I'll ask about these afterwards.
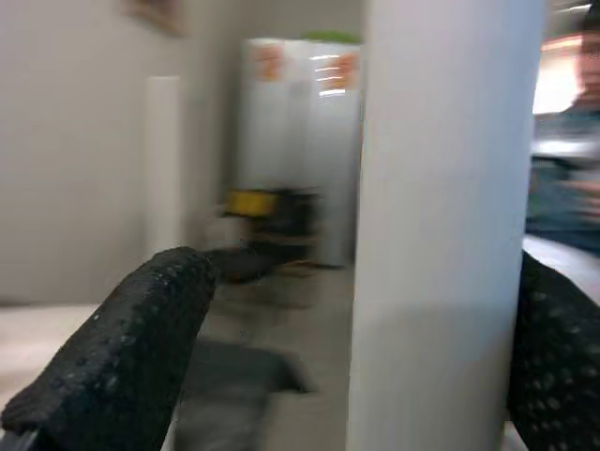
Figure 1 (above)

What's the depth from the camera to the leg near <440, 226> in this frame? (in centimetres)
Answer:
I'd say 6.6 centimetres.
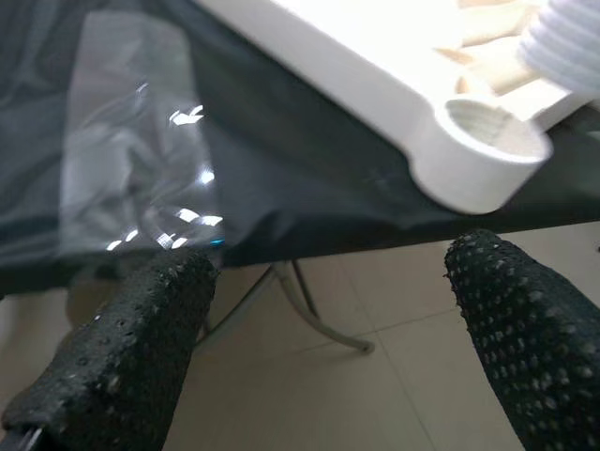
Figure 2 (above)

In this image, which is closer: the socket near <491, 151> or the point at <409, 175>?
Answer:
The socket near <491, 151> is the nearer one.
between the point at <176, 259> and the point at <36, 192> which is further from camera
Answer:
The point at <36, 192> is farther.
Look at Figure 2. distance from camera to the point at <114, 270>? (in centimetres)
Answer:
Roughly 14.8 centimetres from the viewpoint.
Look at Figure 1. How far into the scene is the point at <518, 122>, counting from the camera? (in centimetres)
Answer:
Its depth is about 6.4 centimetres.
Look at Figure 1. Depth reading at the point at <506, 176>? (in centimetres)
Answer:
It's about 6.6 centimetres away.
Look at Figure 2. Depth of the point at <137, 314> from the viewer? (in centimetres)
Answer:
Roughly 6.6 centimetres.
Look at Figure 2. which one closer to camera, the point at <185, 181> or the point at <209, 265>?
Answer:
The point at <209, 265> is closest.
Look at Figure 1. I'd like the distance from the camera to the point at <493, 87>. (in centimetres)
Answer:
The camera is 6.2 centimetres from the point at <493, 87>.
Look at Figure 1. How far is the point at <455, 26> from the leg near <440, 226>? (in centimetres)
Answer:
Approximately 3.3 centimetres.
